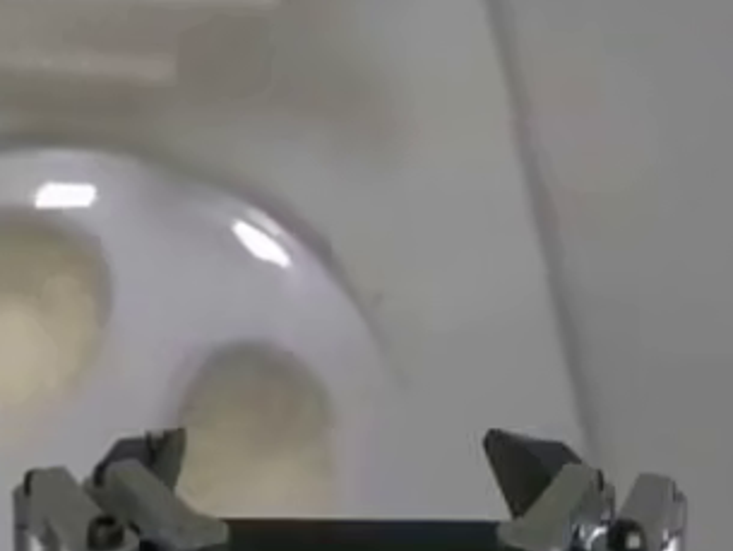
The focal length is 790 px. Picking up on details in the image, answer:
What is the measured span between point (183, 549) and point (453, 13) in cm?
37.4

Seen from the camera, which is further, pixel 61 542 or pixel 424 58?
pixel 424 58

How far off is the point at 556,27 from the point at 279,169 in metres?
0.19

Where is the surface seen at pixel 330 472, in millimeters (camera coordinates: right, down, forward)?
(-18, 93, 375)

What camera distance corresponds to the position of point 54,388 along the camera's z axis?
329 mm

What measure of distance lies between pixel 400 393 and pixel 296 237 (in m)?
0.09

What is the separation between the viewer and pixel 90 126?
0.34m

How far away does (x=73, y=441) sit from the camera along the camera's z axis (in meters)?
0.33

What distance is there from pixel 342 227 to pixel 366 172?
3.7cm

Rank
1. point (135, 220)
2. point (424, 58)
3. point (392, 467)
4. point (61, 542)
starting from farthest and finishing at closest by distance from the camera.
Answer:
1. point (424, 58)
2. point (392, 467)
3. point (135, 220)
4. point (61, 542)

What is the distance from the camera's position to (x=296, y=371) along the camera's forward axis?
0.38 m

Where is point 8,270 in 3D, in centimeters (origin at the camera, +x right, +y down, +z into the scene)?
(-15.3, -0.2, 32.4)

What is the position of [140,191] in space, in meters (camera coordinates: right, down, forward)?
(-0.103, -0.038, 0.349)

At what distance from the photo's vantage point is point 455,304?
418 mm

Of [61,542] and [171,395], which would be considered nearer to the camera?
[61,542]

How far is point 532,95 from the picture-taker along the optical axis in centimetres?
46.1

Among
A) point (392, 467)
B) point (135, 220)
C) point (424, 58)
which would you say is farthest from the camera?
point (424, 58)

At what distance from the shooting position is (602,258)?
18.03 inches

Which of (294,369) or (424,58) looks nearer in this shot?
(294,369)

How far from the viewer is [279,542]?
0.511 ft

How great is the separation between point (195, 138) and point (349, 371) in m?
0.13

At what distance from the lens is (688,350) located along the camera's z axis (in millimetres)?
431

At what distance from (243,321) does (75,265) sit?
81 millimetres
